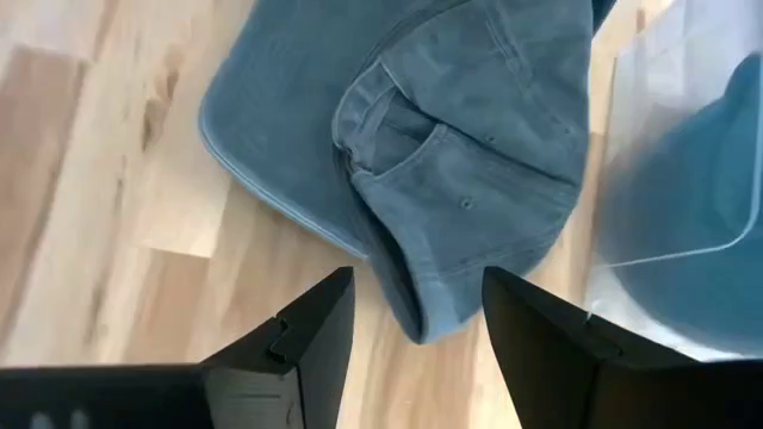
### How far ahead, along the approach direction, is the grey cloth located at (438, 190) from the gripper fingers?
Around 130 millimetres.

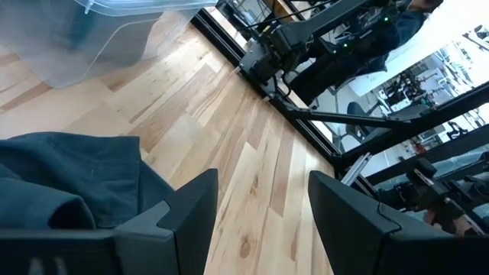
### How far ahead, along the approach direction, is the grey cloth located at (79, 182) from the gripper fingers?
Around 111 millimetres.

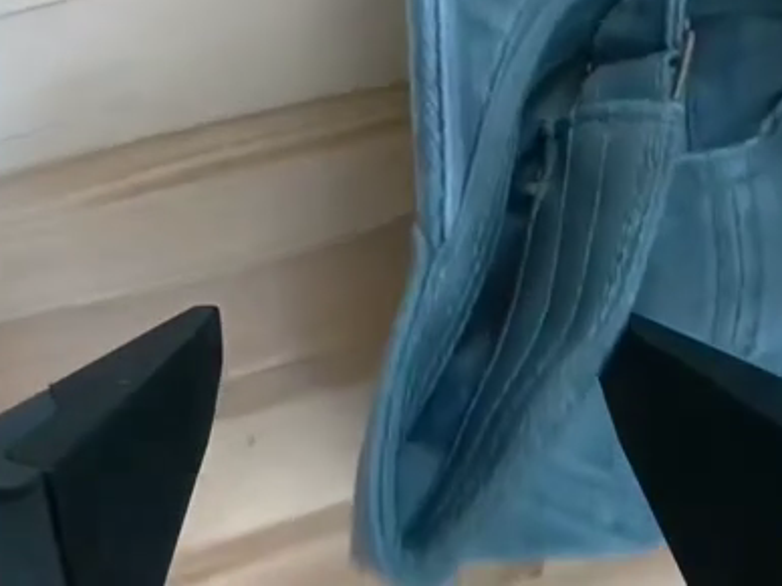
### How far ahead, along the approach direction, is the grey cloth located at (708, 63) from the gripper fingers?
Around 50 millimetres.

